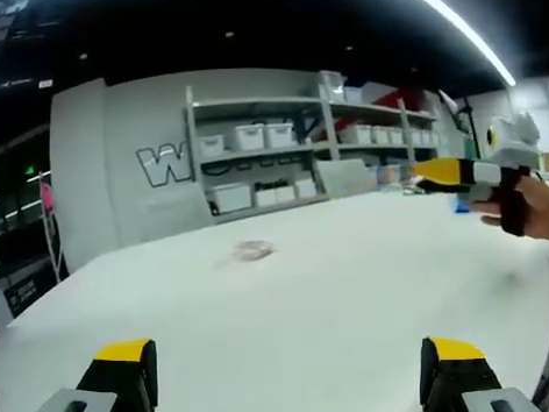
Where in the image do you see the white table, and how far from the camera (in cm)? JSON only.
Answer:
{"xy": [353, 293], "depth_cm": 27.9}

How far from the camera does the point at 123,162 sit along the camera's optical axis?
2577mm

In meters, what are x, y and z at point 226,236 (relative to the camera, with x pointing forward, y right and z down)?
(0.815, -0.163, 0.101)

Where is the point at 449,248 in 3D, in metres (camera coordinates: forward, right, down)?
(0.338, 0.296, 0.063)

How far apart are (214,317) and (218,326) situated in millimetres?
26

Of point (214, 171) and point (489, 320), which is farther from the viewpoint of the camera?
point (214, 171)

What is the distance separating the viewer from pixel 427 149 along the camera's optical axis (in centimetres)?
376.1

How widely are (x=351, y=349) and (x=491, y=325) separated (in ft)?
0.440

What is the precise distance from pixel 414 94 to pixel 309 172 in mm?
2918

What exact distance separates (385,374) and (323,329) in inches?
3.49

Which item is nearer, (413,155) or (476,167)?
(476,167)

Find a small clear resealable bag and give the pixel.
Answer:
(251, 250)

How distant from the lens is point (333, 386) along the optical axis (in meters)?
0.136

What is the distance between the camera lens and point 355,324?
0.212 metres

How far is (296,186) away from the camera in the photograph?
2.769 m

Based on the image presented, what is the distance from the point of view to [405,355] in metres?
0.146

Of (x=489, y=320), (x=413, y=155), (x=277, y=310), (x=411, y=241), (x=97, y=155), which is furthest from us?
(x=413, y=155)

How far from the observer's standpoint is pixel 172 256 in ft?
2.223

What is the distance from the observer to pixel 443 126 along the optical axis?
3988 mm
